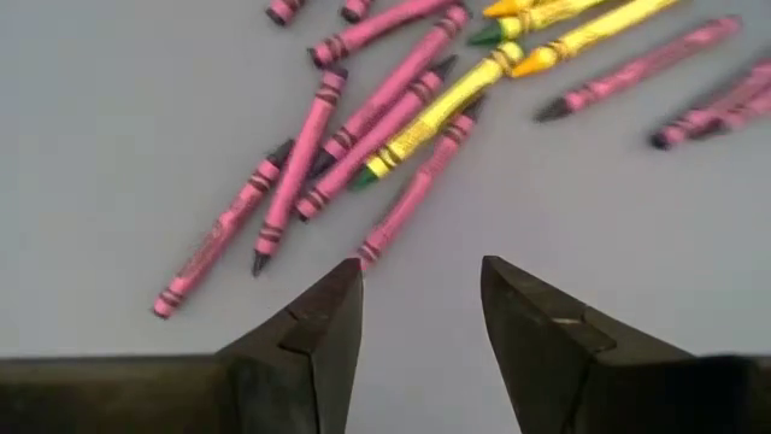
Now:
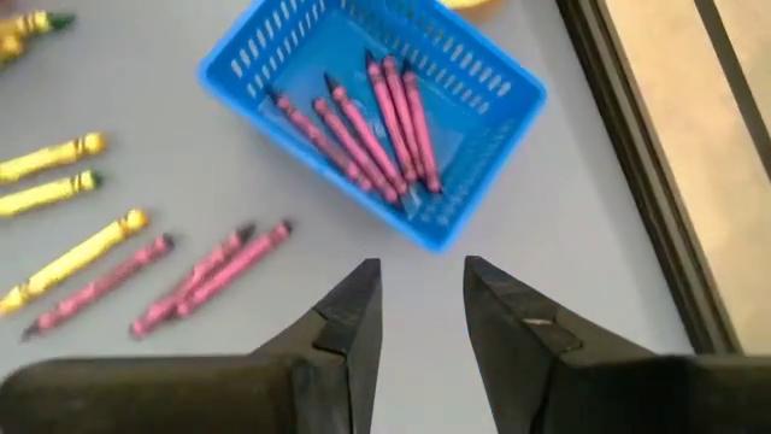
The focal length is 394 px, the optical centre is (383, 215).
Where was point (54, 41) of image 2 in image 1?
out of view
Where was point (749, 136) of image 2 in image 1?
out of view
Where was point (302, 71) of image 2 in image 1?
out of view
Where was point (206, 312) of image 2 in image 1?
[739, 135]
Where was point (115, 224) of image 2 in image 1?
out of view
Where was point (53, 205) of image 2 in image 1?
out of view
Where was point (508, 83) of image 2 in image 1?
out of view
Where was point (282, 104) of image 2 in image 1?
out of view
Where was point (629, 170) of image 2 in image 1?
out of view
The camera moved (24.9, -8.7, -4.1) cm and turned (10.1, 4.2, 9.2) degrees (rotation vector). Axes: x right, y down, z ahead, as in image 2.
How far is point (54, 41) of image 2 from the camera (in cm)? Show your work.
Same point in image 1: out of view, so can't triangulate
Depth by eye ≈ 23.2 cm
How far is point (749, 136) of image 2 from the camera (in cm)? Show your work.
Same point in image 1: out of view, so can't triangulate
Depth by eye ≈ 29.8 cm
